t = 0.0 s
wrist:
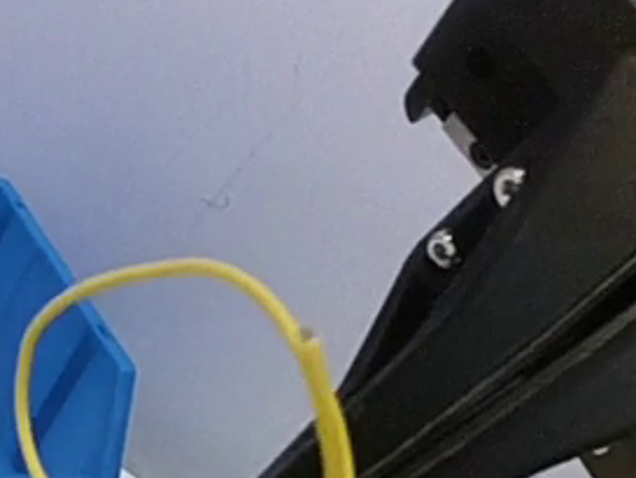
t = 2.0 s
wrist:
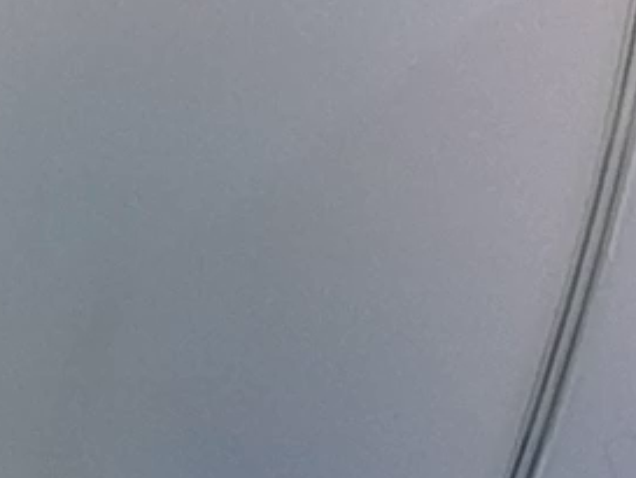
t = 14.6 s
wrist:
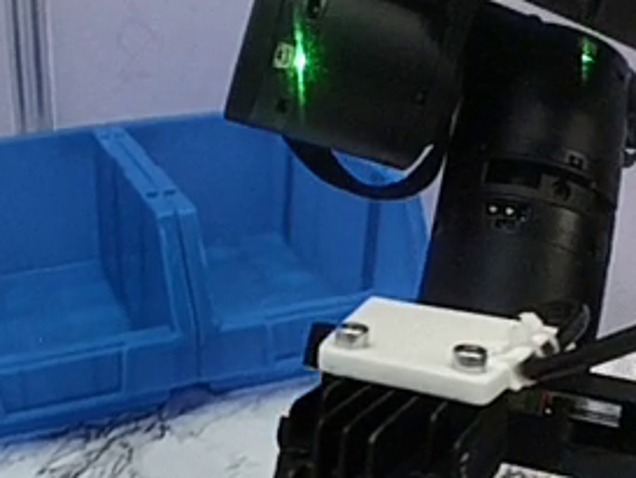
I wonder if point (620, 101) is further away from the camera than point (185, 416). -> no
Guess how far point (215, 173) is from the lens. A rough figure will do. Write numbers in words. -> sixty-two centimetres
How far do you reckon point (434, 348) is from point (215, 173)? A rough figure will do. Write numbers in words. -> forty-eight centimetres
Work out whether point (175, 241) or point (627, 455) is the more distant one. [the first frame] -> point (175, 241)
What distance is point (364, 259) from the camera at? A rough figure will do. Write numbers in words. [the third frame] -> fifty-three centimetres
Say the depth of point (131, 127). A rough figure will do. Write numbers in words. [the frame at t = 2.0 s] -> sixty-five centimetres
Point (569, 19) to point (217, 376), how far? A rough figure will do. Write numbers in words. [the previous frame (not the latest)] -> fifty-nine centimetres
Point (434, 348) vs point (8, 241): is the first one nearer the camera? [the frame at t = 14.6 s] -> yes
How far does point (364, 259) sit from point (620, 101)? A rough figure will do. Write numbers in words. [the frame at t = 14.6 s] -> thirty-one centimetres
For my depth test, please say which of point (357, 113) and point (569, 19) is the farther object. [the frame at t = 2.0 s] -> point (569, 19)
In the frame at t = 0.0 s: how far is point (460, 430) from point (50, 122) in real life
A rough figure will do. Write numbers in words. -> fifty-one centimetres
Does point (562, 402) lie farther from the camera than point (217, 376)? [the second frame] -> yes
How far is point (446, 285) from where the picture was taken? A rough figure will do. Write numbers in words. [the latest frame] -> twenty-two centimetres
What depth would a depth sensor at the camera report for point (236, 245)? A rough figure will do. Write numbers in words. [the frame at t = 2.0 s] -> seventy-two centimetres
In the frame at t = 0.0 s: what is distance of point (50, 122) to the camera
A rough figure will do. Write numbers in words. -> fifty-three centimetres
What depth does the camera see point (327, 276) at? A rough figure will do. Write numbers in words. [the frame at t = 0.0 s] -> fifty-three centimetres
